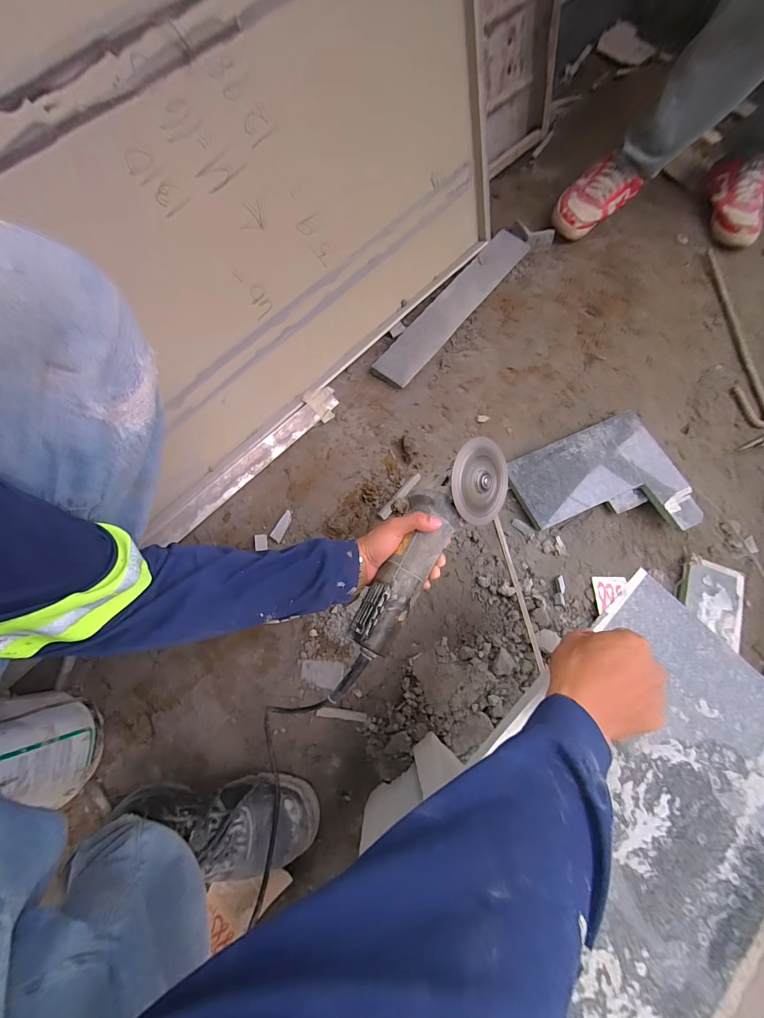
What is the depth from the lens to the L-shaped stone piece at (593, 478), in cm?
63.9
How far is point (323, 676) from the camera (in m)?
0.55
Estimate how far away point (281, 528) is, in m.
0.62
